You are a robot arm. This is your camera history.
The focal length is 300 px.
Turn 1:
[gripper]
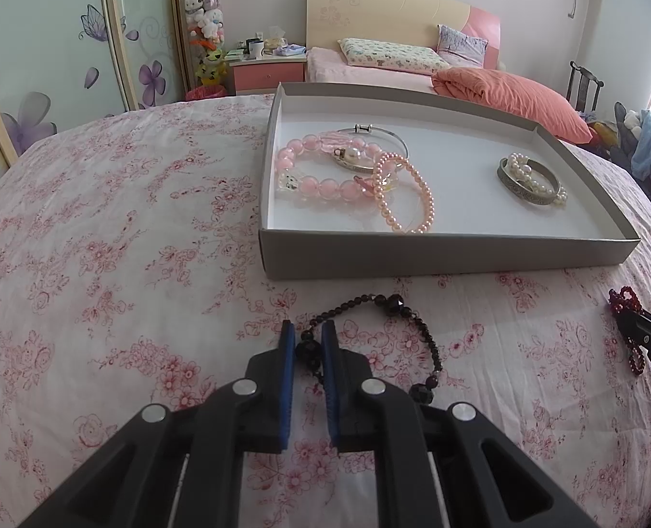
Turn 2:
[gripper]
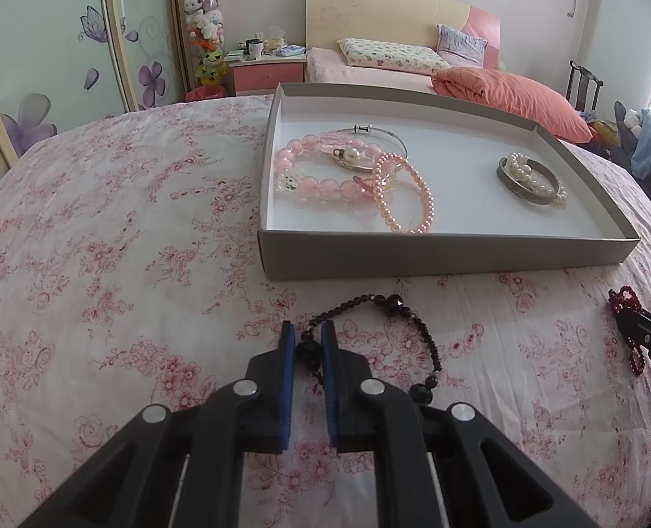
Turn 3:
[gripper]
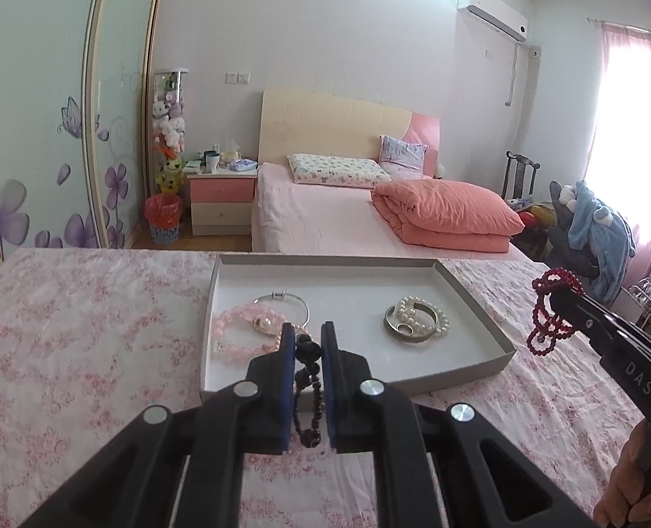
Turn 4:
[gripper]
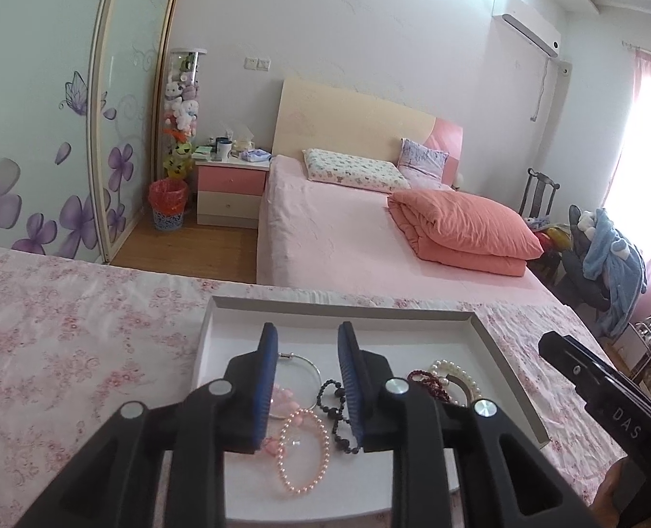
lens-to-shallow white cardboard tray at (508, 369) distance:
278 millimeters
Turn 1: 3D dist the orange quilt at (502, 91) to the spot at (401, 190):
1112 millimeters
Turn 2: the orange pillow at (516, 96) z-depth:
850 millimeters
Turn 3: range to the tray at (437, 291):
421 millimeters
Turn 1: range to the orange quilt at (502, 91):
855 millimeters
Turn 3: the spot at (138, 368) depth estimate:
226 millimeters
